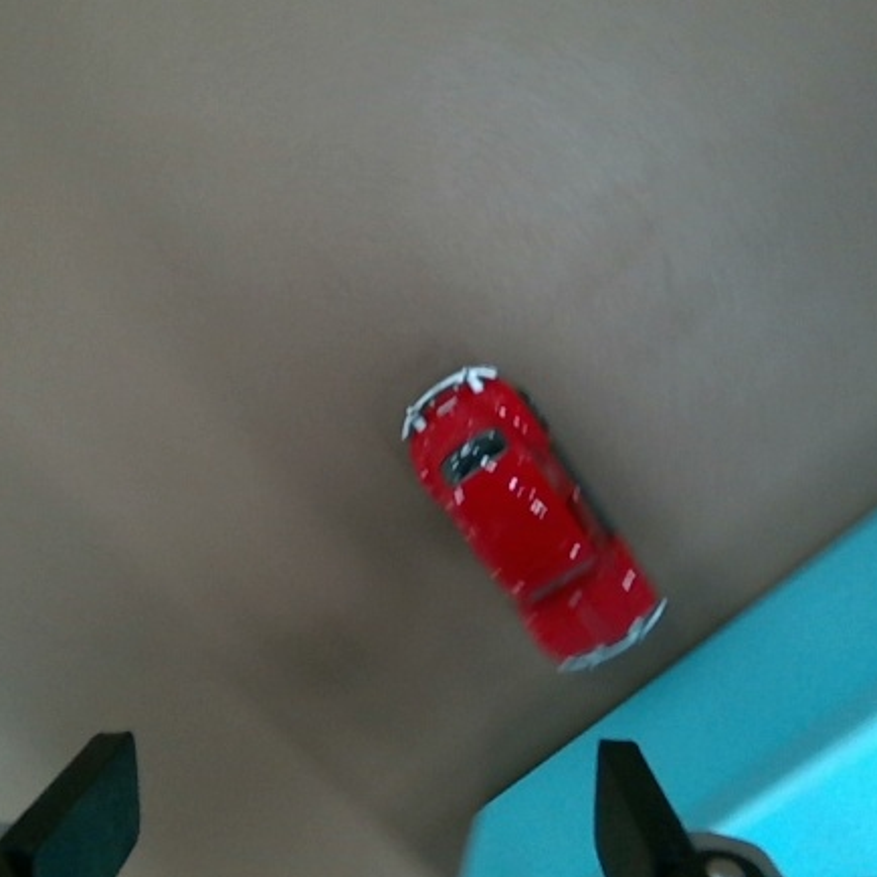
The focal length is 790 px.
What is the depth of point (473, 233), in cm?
26.5
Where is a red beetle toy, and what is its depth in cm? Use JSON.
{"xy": [475, 435], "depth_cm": 25.8}
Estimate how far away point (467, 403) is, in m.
0.265
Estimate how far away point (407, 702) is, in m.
0.310
